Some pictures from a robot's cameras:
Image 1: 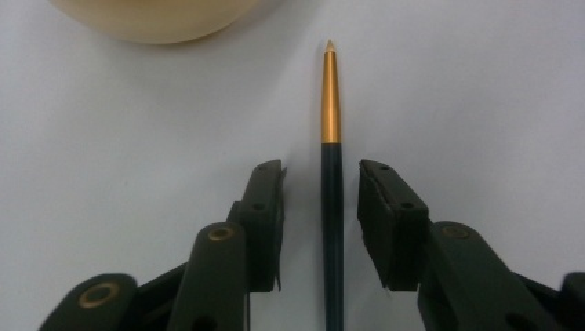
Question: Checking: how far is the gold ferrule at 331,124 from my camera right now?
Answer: roughly 4.5in

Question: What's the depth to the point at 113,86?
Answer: roughly 4.6in

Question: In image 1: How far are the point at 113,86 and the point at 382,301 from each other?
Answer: roughly 5.3in

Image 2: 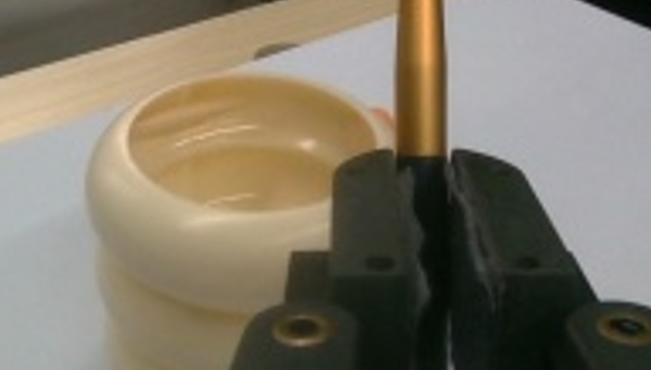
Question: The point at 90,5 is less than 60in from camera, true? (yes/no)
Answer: no

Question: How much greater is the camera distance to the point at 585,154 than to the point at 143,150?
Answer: roughly 7.0in

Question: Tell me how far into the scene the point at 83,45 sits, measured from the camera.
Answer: roughly 72.4in

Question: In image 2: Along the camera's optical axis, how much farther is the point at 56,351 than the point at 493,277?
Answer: roughly 8.1in

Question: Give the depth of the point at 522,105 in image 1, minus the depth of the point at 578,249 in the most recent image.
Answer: -9.2in

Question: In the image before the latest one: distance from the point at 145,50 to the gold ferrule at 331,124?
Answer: roughly 3.1in

